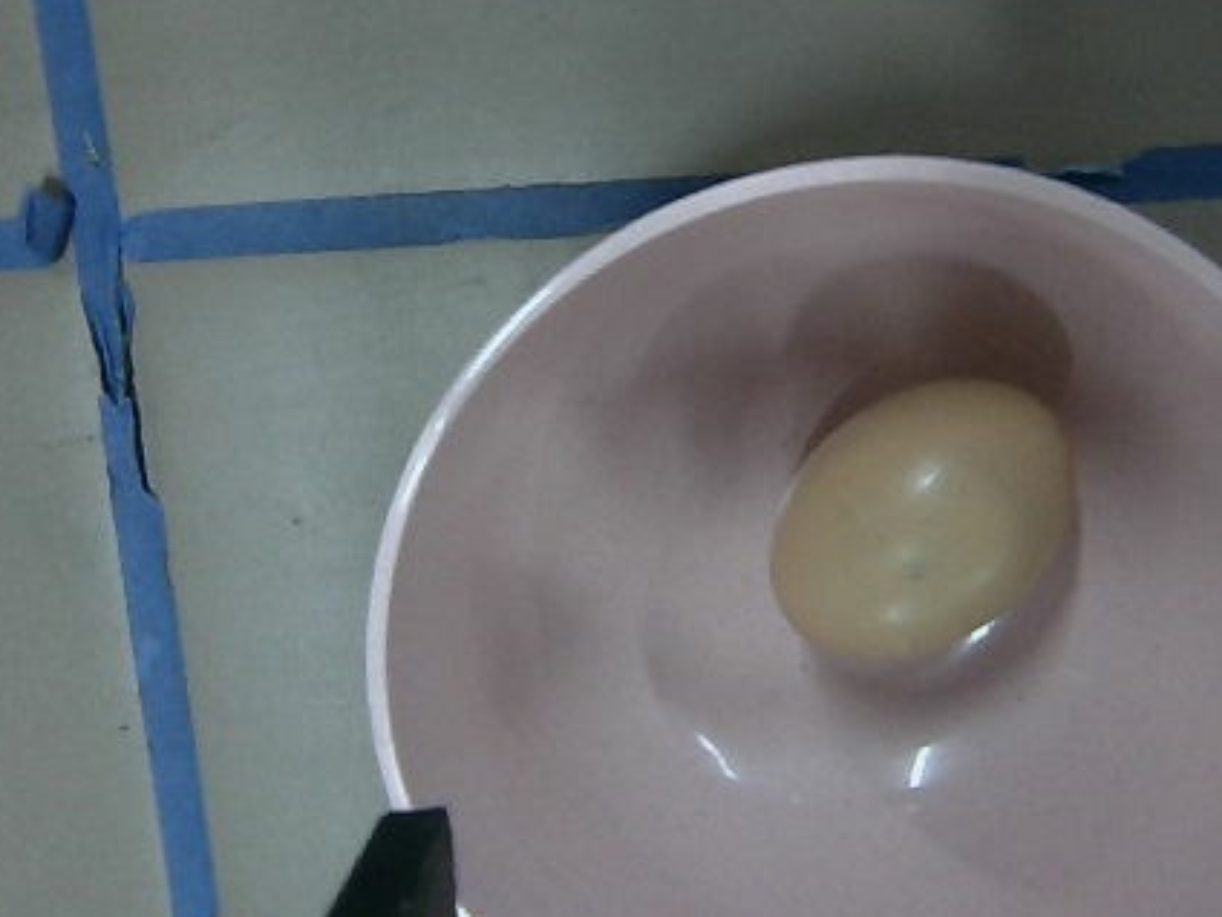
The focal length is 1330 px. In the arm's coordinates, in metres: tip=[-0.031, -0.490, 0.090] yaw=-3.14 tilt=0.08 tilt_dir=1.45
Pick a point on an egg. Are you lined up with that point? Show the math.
Egg: at (923, 520)
Going straight down, the gripper lands at: (826, 634)
Error right in the picture ≈ 0.015 m
Error up in the picture ≈ 0.020 m
Picture right, in the arm's axes = (cos(yaw), sin(yaw)) = (cos(-3.14), sin(-3.14)) = (-1.000, -0.002)
Picture up, in the arm's axes = (-sin(yaw), cos(yaw)) = (0.002, -1.000)
Move = error right * picture right + error up * picture up = 0.015 * (-1.000, -0.002) + 0.020 * (0.002, -1.000) = (-0.015, -0.020) m
Goal = tip + move = (-0.031, -0.490) + (-0.015, -0.020) = (-0.046, -0.510) m
Length of the move = sqrt((-0.015)^2 + (-0.020)^2) = 0.025 m
Lined up (within 0.02 m)? 0.025 >= 0.02, so no
